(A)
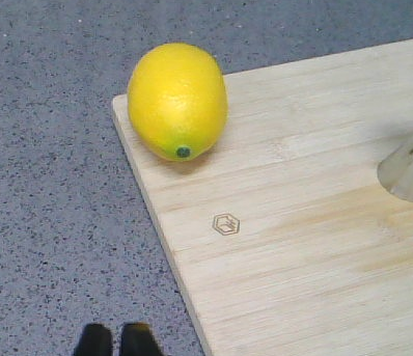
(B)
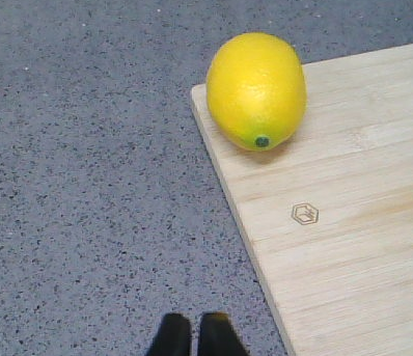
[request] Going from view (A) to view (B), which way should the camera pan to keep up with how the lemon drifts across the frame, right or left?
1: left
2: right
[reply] 2
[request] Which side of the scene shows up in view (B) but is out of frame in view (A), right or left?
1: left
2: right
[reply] 1
